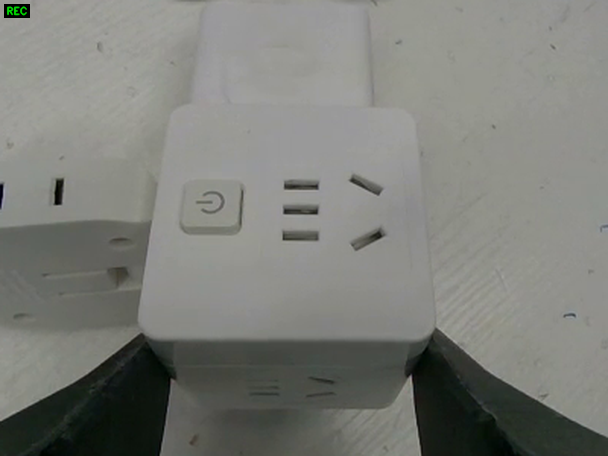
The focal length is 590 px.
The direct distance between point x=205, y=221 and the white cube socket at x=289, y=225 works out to 1.7 cm.
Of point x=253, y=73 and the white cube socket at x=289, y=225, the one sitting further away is point x=253, y=73.
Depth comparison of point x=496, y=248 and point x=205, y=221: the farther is point x=496, y=248.
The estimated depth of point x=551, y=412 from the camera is 8.9 cm.
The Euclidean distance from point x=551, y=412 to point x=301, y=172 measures 7.0 cm.
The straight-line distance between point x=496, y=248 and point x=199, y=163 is 12.7 cm.
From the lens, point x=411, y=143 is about 13.7 cm away.
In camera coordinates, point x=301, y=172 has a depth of 13.1 cm.
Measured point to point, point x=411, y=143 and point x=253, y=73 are 5.7 cm apart.
